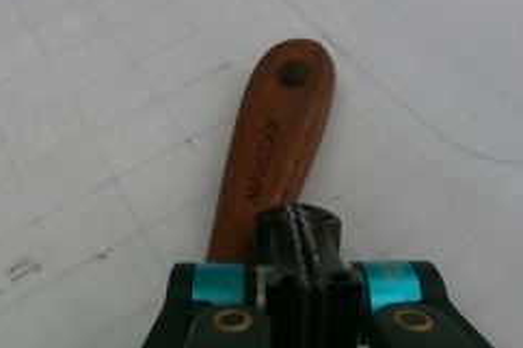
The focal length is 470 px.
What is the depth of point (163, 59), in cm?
14.9
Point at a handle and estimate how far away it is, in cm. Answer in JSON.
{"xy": [269, 145], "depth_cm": 11.6}
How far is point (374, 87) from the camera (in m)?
0.134
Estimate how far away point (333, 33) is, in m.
0.146
